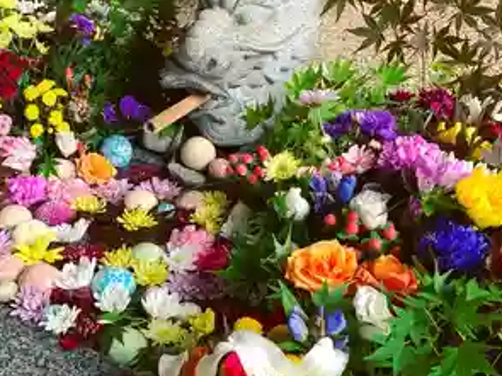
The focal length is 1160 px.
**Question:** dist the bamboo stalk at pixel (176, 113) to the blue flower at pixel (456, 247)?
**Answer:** approx. 0.680 m

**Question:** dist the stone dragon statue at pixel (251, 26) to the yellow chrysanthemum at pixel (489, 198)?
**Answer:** approx. 0.615 m

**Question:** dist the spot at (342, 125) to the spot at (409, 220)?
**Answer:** approx. 0.306 m

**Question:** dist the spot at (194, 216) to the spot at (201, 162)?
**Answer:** approx. 0.164 m

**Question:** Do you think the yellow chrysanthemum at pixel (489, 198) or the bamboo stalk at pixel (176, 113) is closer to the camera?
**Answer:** the yellow chrysanthemum

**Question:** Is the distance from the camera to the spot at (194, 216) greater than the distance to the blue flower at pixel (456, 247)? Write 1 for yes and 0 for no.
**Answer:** 1

